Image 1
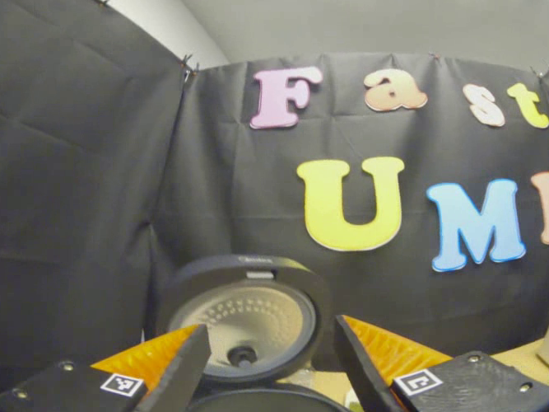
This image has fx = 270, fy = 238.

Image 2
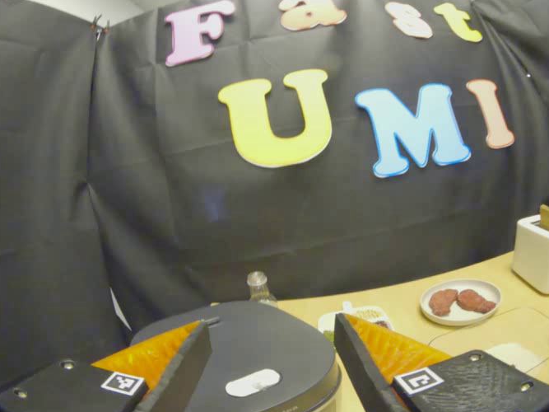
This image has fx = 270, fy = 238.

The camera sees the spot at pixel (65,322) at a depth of 517 millimeters.
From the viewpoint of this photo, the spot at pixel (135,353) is 89 millimeters away.
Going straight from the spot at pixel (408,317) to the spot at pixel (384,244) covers 320 millimeters.
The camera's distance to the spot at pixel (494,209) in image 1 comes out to 694 millimeters.
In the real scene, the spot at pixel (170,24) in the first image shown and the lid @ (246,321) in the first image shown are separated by 2214 millimeters, point to point.
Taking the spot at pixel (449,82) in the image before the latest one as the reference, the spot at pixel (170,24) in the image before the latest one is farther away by 620 millimeters.
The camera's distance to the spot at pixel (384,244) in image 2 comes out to 823 millimeters.
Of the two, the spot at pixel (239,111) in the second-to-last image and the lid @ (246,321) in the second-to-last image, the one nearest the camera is the lid @ (246,321) in the second-to-last image.
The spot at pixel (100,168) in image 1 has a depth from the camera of 709 millimeters.
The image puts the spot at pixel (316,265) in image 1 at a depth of 802 millimeters.
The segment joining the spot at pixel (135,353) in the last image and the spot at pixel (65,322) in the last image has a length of 771 millimeters.
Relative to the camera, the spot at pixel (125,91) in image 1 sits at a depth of 819 millimeters.
